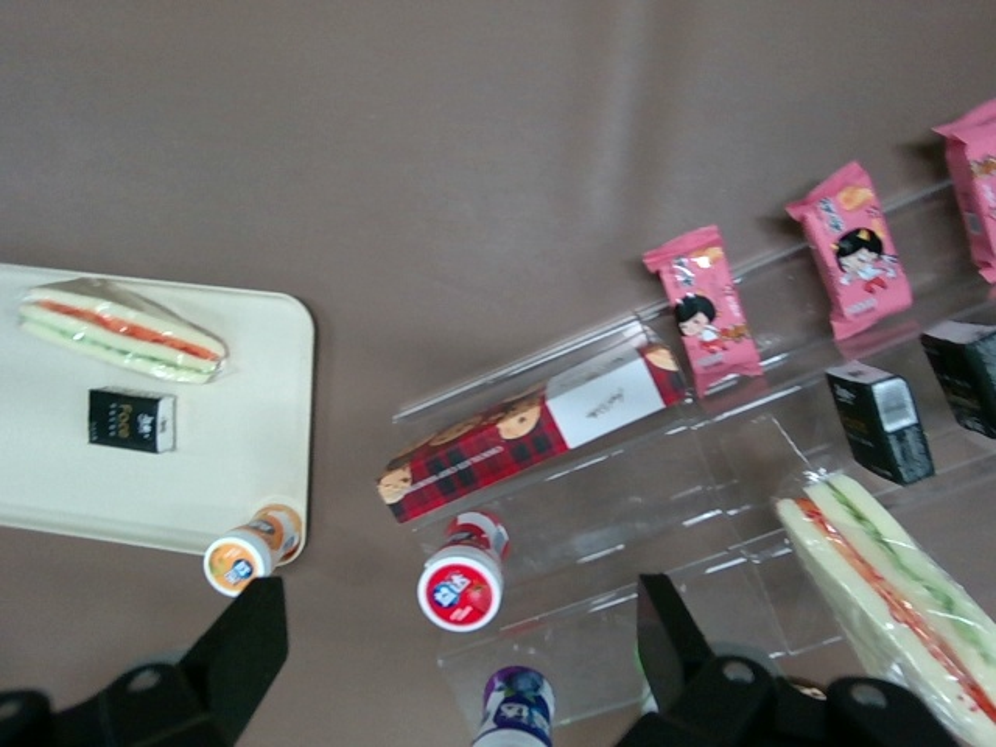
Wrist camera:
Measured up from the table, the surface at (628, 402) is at 11.2 centimetres.
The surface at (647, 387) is 11.2 centimetres above the table.
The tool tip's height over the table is 38.9 centimetres.
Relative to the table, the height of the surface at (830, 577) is 19.1 centimetres.
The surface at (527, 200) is 0.0 centimetres above the table.
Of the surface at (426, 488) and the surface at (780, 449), the surface at (426, 488) is higher.
